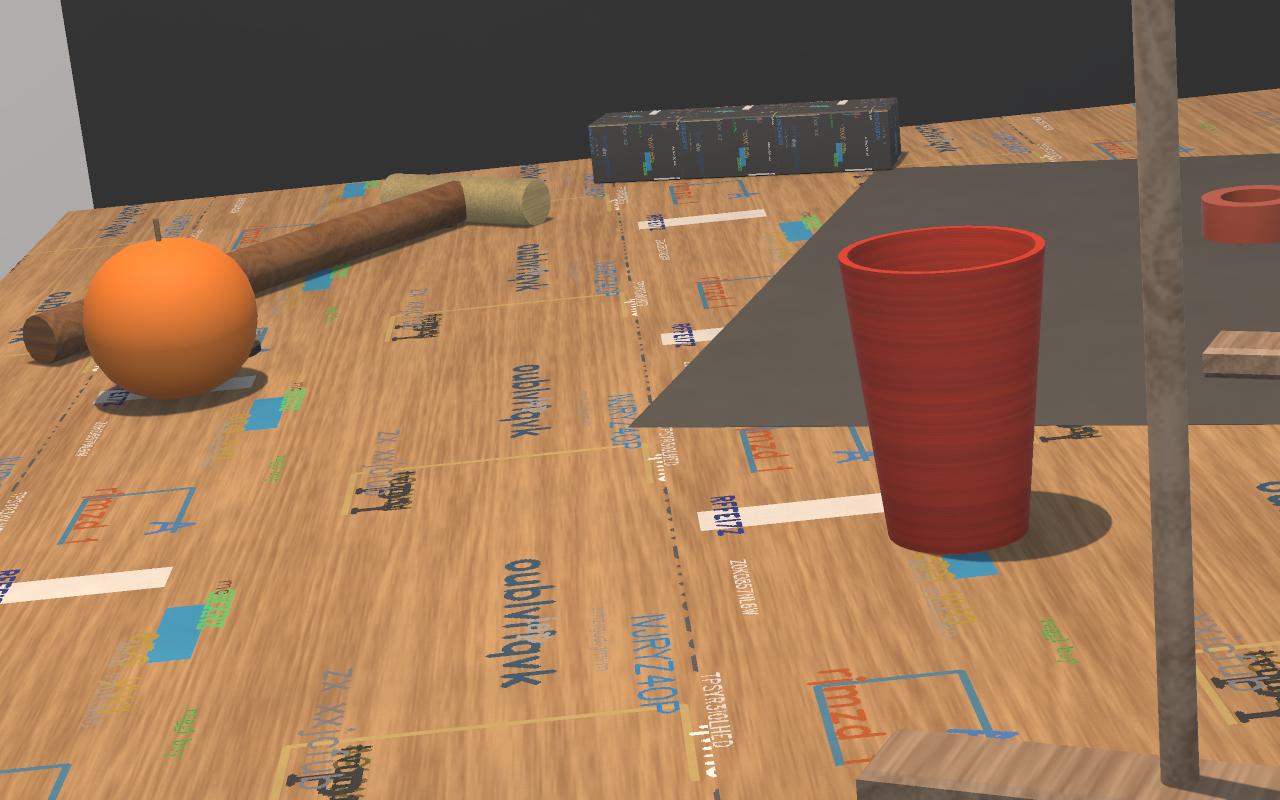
Tell me the distance from the camera to the box at [746, 141].
A: 88.8 centimetres
B: 145.0 centimetres
C: 54.4 centimetres
D: 236.8 centimetres
B
Between the surface at [83, 285] and the surface at [756, 378], which is further from where the shot was taken?
A: the surface at [756, 378]
B: the surface at [83, 285]
B
Looking from the camera, how much further away is the hammer at [339, 241] than the cup at [949, 379]?
A: 54.2 centimetres
B: 22.7 centimetres
C: 35.1 centimetres
D: 14.7 centimetres
A
Given the surface at [194, 674] and the surface at [1233, 281], return the one closer to the camera.
A: the surface at [1233, 281]
B: the surface at [194, 674]
B
Depth reading at the surface at [959, 620]?
A: 144.3 centimetres
B: 37.0 centimetres
C: 285.0 centimetres
D: 73.1 centimetres
D
Could you figure out which of the surface at [931, 304] and the surface at [501, 402] is farther away?
A: the surface at [931, 304]
B: the surface at [501, 402]
B
